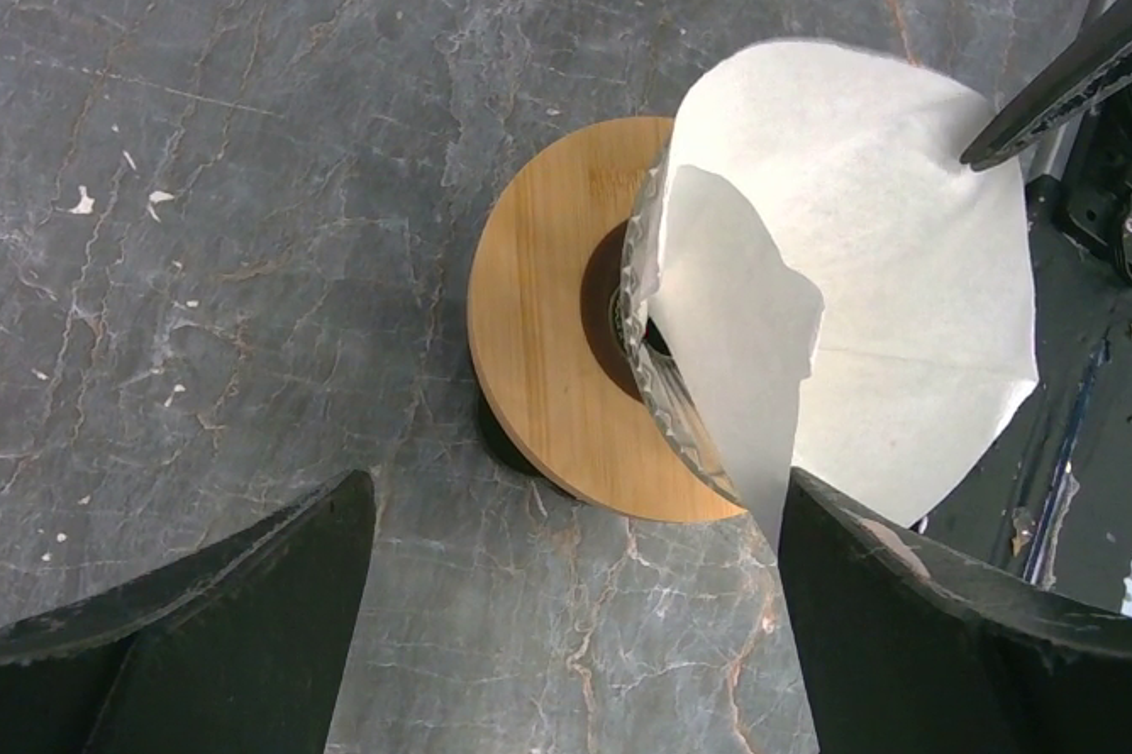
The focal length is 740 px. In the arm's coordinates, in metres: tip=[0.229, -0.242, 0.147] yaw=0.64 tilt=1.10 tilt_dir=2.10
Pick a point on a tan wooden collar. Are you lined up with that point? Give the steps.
Tan wooden collar: at (546, 370)
Going straight down, the gripper lands at: (493, 517)
Offset right in the picture ≈ 0.003 m
Offset up in the picture ≈ 0.034 m
Picture right, in the arm's axes = (cos(yaw), sin(yaw)) = (cos(0.64), sin(0.64)) = (0.802, 0.597)
Picture up, in the arm's axes = (-sin(yaw), cos(yaw)) = (-0.597, 0.802)
Move = offset right × picture right + offset up × picture up = 0.003 × (0.802, 0.597) + 0.034 × (-0.597, 0.802) = (-0.018, 0.029) m
Target = tip + move = (0.229, -0.242) + (-0.018, 0.029) = (0.211, -0.213) m
Length of the move = √((-0.018)² + 0.029²) = 0.034 m
Lined up (within 0.02 m)? 0.034 ≥ 0.02, so no
